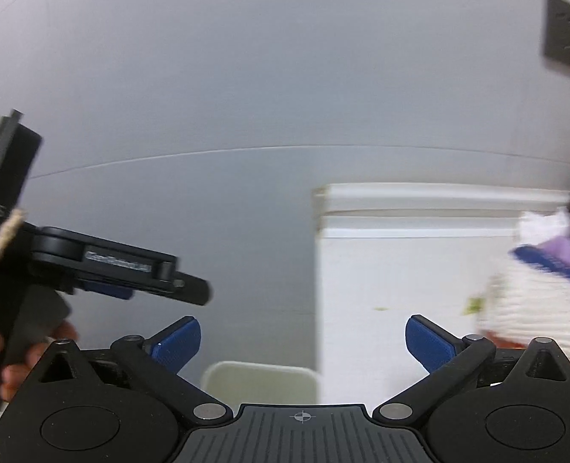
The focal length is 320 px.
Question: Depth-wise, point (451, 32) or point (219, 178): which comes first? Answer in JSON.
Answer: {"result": "point (451, 32)"}

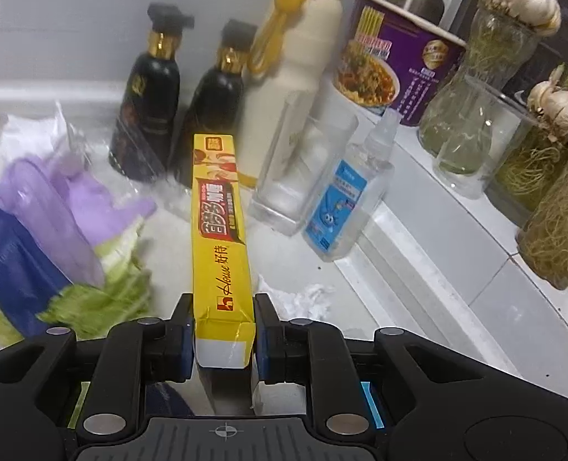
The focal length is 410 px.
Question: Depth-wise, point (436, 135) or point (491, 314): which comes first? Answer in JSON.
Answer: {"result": "point (491, 314)"}

